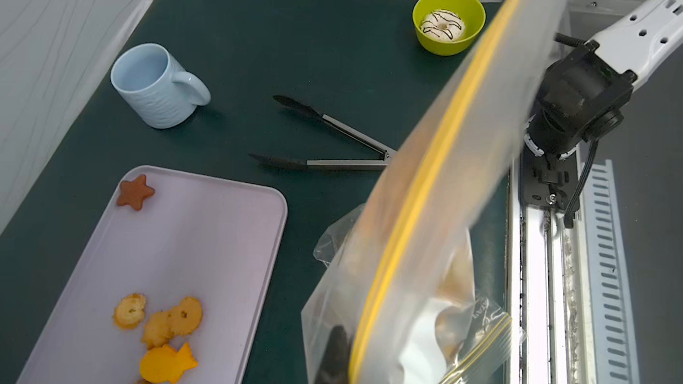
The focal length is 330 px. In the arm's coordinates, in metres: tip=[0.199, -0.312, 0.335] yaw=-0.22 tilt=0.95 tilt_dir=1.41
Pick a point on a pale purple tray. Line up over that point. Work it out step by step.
Pale purple tray: pixel (218, 234)
Going straight down, the gripper lands at: (375, 344)
Offset right in the image ≈ -0.212 m
Offset up in the image ≈ 0.127 m
Image right, in the arm's axes = (cos(yaw), sin(yaw)) = (cos(-0.22), sin(-0.22)) = (0.976, -0.218)
Image up, in the arm's axes = (-sin(yaw), cos(yaw)) = (0.218, 0.976)
Move = offset right × image right + offset up × image up = -0.212 × (0.976, -0.218) + 0.127 × (0.218, 0.976) = (-0.179, 0.170) m
New position = tip + move = (0.199, -0.312) + (-0.179, 0.170) = (0.020, -0.142) m
Length of the move = √((-0.179)² + 0.170²) = 0.247 m
Already lined up (within 0.02 m)? 0.247 ≥ 0.02, so no
